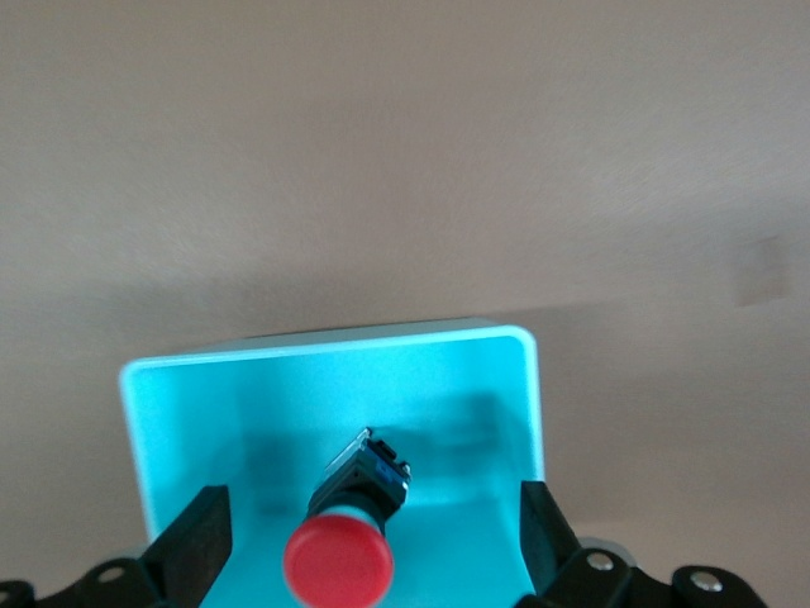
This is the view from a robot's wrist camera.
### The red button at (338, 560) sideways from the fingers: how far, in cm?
Looks like 1.4 centimetres left.

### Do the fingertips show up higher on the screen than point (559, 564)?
Yes.

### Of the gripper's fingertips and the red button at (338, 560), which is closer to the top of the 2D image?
The gripper's fingertips are nearer the top of the 2D image than the red button at (338, 560).

